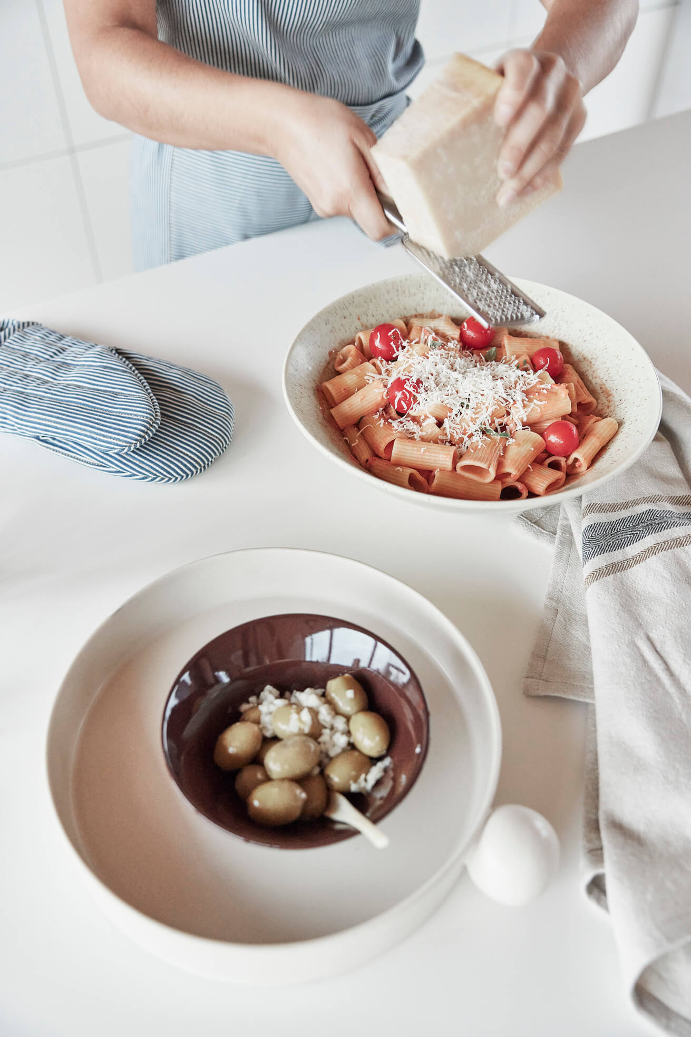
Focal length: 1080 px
Between the dark brown bowl seen at (289,671) and the grated cheese pile seen at (461,390), the distance is 247 millimeters.
Measured across, the dark brown bowl seen at (289,671) comes to 143 millimeters.
Looking at the metal cheese grater seen at (470,280) and the dark brown bowl seen at (289,671), the camera sits closer to the dark brown bowl.
In this image, the depth of the grated cheese pile seen at (461,390) is roughly 747 millimeters.
The pasta in bowl seen at (470,396) is at a depth of 744 millimeters.
